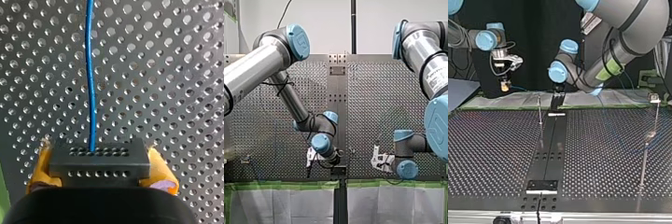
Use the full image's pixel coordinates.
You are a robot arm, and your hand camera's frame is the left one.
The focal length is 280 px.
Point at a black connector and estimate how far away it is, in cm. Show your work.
Position in the image: (99, 161)
Edge pixels: (50, 162), (148, 162)
Span in the image = 148 - 50 = 98 px
Real span ≈ 4.1 cm
Depth = focal length * real span / span in the image = 280 * 4.1 / 98 = 11.7 cm
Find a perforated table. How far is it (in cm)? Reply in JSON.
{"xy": [198, 93], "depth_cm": 32.3}
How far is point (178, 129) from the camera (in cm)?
34.4
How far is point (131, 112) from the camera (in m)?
0.342
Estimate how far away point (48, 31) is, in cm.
31.9
